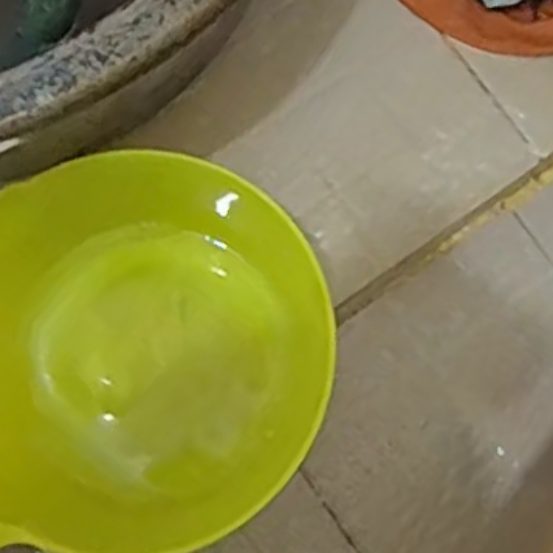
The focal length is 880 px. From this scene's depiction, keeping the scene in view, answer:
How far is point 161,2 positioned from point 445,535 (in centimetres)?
36.5

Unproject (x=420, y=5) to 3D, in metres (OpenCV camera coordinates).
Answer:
(0.079, -0.149, 0.475)

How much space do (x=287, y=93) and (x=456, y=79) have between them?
93 millimetres

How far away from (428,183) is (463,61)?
0.073 meters

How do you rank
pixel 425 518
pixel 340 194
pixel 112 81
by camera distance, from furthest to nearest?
pixel 425 518, pixel 340 194, pixel 112 81

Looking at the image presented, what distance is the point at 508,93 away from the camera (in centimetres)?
47.4

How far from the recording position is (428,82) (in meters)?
0.474

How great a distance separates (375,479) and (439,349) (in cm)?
8.7

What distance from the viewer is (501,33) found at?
1.530ft

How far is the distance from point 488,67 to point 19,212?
268 millimetres

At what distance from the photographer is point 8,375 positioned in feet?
1.210

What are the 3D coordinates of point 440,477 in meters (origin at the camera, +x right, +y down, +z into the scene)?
(0.098, 0.119, 0.526)

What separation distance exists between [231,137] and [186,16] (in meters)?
0.183

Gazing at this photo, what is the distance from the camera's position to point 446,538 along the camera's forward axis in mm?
519

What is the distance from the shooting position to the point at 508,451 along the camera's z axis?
526 millimetres

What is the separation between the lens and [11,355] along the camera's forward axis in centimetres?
37.0

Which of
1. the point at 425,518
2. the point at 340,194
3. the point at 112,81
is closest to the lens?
the point at 112,81

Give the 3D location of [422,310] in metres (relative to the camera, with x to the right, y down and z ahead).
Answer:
(0.090, 0.021, 0.543)

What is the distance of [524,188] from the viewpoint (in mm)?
551

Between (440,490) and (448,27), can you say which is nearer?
(448,27)

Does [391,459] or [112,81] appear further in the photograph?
[391,459]

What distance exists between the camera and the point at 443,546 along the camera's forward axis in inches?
20.38
